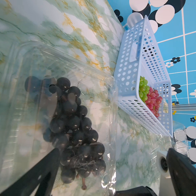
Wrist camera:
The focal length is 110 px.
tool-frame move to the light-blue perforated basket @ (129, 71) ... 4.3 cm to the right, 1.3 cm up, 18.6 cm forward
